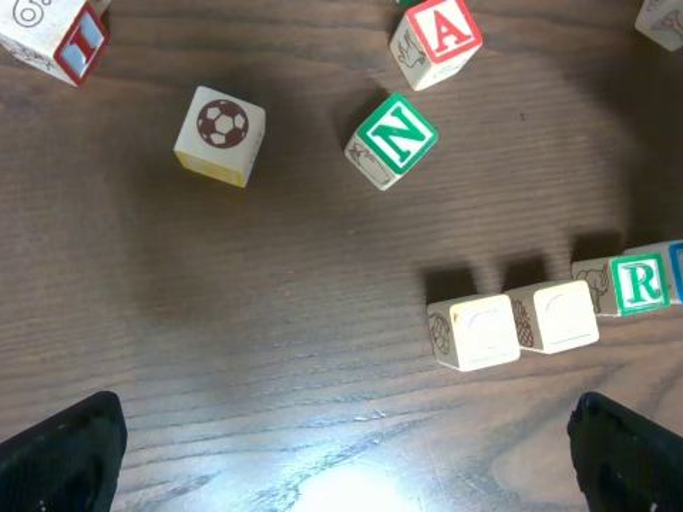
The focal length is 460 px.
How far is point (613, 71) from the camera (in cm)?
26.6
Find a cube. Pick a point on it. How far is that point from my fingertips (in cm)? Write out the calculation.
Where the fingertips would meet: pixel (338, 420), depth ≈ 9.5 cm
Cube: pixel (221, 135), depth ≈ 19.3 cm
Forward = object depth - fingertip depth = 19.3 - 9.5 = 9.8 cm
Right of the fingertips ≈ -5.0 cm
Down from the fingertips ≈ -8.4 cm
Total distance = √(forward² + right² + down²) = √(9.8² + (-5.0)² + (-8.4)²) = 13.8 cm
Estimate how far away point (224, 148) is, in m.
0.193
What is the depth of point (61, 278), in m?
0.206
